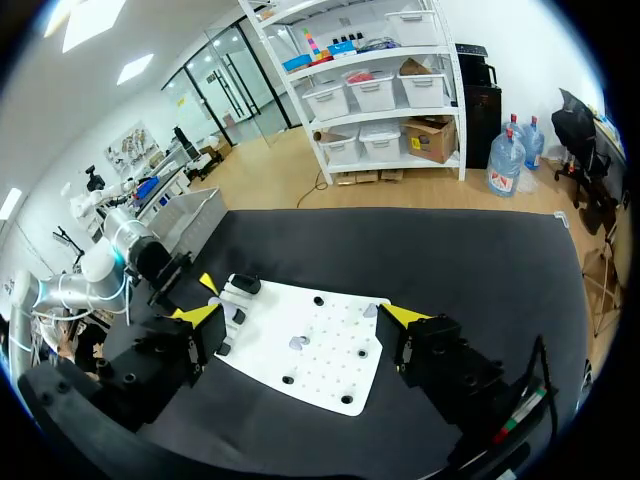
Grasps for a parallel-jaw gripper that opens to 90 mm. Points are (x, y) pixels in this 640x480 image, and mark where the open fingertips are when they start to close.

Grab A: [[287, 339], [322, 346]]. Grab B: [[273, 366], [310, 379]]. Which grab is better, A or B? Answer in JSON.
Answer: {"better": "A", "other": "misses"}

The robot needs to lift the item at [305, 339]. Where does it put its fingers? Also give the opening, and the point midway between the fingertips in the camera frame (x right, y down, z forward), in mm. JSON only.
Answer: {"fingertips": [[300, 335], [308, 356]], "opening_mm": 32, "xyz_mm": [-5, 146, 247]}

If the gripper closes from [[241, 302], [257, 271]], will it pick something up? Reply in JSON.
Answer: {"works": true}

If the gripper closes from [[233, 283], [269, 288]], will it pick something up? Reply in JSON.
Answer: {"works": true}

